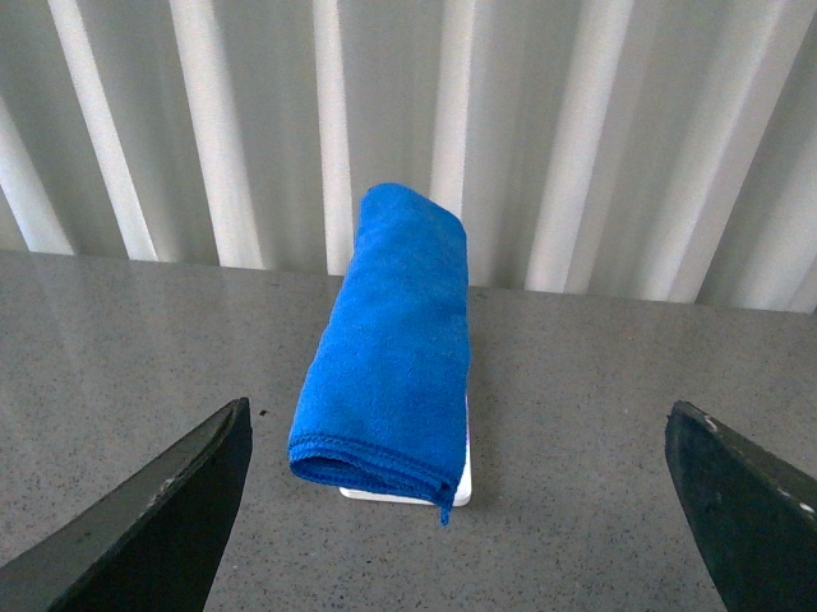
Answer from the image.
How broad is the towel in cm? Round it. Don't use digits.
ten centimetres
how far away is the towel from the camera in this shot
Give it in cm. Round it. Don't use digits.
twenty-eight centimetres
